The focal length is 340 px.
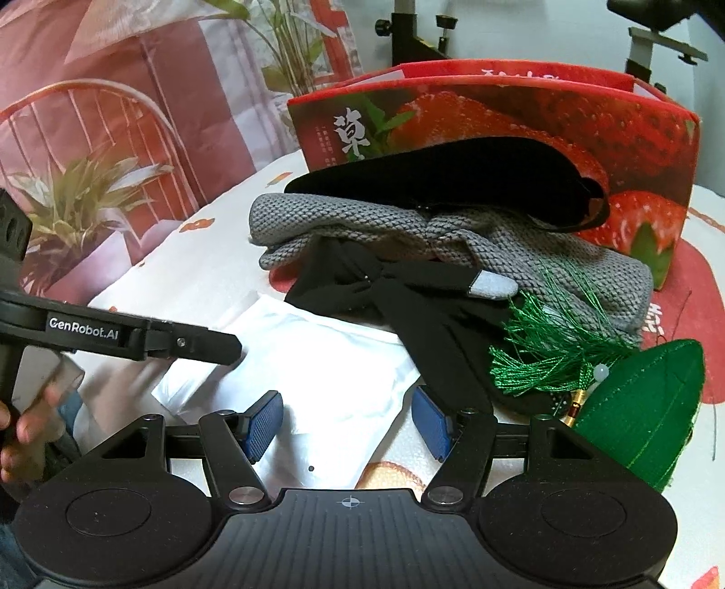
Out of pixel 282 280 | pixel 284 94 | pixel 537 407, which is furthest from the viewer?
pixel 284 94

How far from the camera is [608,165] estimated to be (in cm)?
13.5

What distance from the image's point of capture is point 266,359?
0.623 ft

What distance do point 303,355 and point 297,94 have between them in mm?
576

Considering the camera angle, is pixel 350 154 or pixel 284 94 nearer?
pixel 350 154

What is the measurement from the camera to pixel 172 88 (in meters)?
0.36

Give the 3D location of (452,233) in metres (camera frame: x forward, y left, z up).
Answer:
(0.199, -0.065, 0.051)

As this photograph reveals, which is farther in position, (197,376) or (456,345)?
(197,376)

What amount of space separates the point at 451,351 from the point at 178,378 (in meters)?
0.17

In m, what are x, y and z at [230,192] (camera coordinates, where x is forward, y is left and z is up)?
(0.488, 0.186, 0.194)

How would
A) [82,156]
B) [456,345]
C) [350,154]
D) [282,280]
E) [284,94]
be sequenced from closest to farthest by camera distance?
[456,345]
[350,154]
[282,280]
[82,156]
[284,94]

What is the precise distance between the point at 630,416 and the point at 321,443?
132 millimetres

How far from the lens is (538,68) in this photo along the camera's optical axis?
0.832ft

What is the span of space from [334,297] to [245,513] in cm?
15.8

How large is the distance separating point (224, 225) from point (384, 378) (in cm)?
32.1

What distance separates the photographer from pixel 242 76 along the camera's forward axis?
17.55 inches

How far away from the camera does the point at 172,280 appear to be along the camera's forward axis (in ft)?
1.09

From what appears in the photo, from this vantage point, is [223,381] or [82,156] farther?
[82,156]

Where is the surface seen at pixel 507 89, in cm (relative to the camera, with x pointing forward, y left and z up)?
(14.3, -9.0, 12.8)

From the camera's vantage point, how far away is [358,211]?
0.22m

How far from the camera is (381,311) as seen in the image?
0.18 meters

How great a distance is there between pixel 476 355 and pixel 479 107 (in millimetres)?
144

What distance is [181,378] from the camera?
7.98 inches
